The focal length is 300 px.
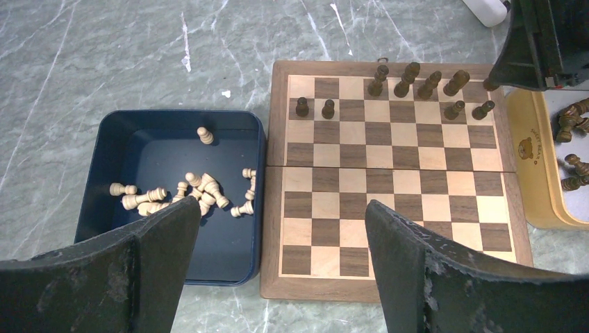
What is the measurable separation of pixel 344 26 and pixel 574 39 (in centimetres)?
27.1

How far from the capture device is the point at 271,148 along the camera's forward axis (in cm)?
35.5

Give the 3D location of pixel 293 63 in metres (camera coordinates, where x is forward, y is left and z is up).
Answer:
(0.387, 0.000, 0.136)

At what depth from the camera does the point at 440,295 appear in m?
0.074

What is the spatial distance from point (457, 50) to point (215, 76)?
0.339 metres

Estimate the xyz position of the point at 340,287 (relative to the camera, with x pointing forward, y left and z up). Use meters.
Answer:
(0.312, -0.049, -0.124)

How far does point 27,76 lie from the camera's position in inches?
16.60

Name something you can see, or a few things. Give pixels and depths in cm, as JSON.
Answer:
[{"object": "board", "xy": [389, 180], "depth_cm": 34.1}, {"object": "blue tray", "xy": [105, 180], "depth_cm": 34.4}]

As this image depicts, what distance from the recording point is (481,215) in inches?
12.91

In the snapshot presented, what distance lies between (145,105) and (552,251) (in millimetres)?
533

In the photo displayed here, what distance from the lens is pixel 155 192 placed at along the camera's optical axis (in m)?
0.353

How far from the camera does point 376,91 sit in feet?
1.199

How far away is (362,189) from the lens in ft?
1.113

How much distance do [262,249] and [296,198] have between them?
6.7 cm

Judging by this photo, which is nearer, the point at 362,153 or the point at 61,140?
the point at 362,153

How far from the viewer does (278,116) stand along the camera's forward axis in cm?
36.6

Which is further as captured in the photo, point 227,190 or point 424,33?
point 424,33
